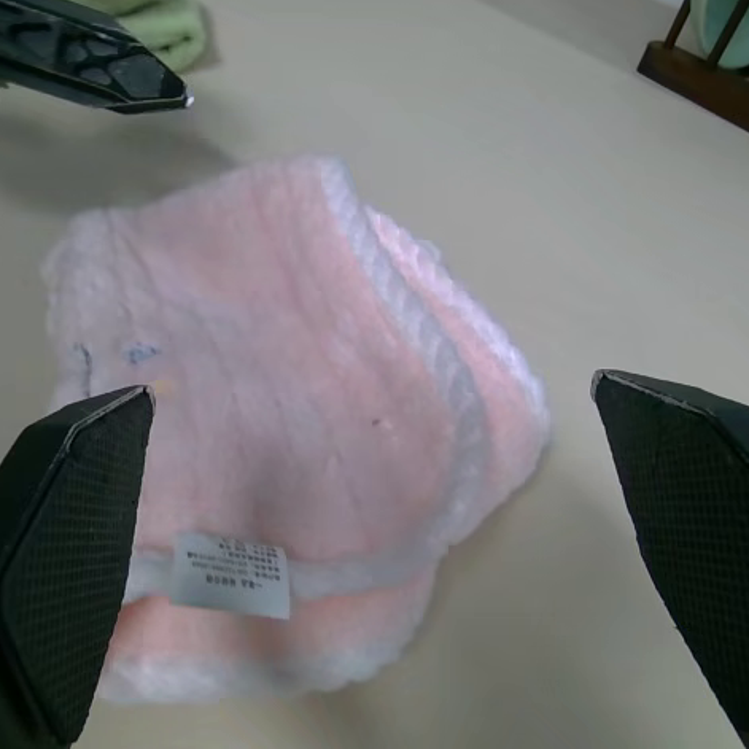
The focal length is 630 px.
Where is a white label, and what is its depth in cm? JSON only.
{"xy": [228, 574], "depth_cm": 16.2}
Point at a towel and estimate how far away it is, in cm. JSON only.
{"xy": [350, 414], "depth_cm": 20.5}
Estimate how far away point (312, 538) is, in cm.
17.3
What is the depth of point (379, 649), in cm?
15.4
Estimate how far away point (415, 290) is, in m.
0.241
